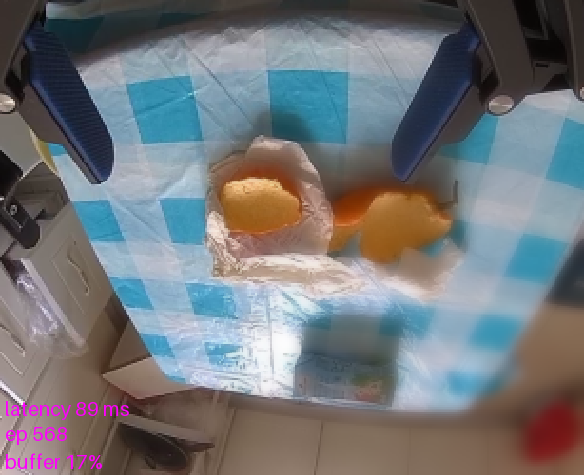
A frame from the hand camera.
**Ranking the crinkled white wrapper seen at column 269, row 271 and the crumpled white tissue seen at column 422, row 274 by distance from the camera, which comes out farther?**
the crinkled white wrapper

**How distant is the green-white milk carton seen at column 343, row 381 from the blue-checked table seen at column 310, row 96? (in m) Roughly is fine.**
0.31 meters

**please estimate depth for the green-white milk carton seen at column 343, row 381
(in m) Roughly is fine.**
0.40 meters

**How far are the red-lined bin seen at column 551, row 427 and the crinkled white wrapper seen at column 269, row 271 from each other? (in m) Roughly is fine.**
1.41 meters

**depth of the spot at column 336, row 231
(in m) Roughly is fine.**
0.31 meters

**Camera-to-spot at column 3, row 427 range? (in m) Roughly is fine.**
0.58 meters

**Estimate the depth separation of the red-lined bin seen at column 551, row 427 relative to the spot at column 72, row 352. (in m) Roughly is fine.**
0.24 meters

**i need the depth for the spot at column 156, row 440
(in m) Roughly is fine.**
1.07 meters

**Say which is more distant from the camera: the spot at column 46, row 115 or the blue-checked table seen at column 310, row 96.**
the blue-checked table seen at column 310, row 96

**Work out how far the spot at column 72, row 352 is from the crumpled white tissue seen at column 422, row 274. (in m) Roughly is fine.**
0.84 meters

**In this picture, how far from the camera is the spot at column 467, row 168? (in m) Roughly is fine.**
0.26 meters

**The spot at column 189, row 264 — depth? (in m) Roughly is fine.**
0.37 meters

